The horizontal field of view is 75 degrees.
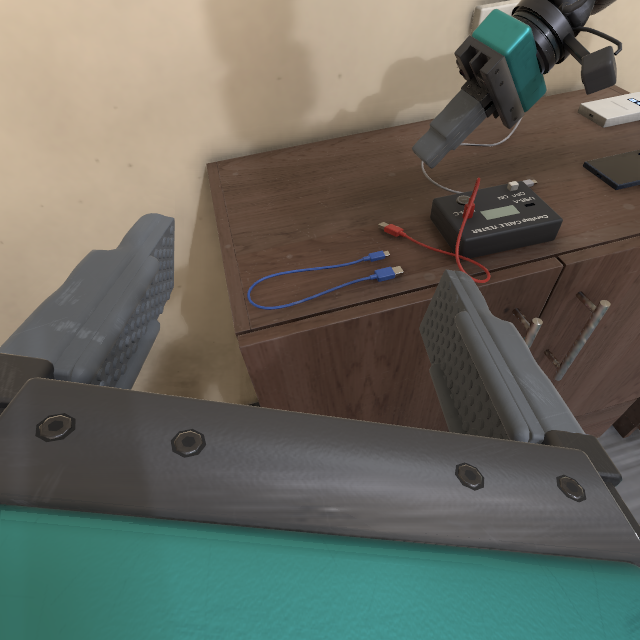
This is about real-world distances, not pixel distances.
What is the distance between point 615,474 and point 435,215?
1.666ft

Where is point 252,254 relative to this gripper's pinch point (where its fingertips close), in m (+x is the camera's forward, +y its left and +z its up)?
(0.402, 0.085, 0.072)

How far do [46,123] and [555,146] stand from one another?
794 mm

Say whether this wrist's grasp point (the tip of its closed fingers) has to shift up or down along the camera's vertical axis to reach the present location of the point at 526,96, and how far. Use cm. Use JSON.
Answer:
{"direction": "up", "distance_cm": 21.3}

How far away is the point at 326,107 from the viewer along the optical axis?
71.4cm

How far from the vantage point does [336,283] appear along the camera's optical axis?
50.7 cm

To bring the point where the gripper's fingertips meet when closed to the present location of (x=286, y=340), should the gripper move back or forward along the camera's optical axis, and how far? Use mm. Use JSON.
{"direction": "forward", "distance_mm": 315}

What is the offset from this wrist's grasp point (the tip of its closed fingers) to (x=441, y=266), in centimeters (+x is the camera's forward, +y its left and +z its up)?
(36.1, -15.4, 5.0)

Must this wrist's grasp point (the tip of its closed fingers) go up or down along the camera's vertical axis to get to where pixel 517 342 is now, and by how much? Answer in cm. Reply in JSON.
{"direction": "down", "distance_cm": 2.2}

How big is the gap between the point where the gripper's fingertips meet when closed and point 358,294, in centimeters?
34.4

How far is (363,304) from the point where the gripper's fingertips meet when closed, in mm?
340

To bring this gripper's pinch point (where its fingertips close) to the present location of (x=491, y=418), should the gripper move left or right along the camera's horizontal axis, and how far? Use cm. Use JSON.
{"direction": "right", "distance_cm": 4.8}

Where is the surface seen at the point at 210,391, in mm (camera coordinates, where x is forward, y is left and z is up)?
(1218, 320, -209)

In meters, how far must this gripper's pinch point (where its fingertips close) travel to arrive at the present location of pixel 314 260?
0.390

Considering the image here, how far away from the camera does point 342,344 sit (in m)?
0.501

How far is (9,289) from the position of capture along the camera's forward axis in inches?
31.82

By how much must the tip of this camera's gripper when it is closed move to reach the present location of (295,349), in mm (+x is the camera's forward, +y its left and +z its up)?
(332, 24, -50)

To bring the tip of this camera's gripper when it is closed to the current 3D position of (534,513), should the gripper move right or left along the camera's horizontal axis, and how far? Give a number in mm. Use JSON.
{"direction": "right", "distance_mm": 36}

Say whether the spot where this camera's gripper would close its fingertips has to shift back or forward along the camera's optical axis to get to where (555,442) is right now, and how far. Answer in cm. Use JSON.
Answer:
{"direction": "back", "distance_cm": 6.4}

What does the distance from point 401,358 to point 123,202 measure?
55.9cm
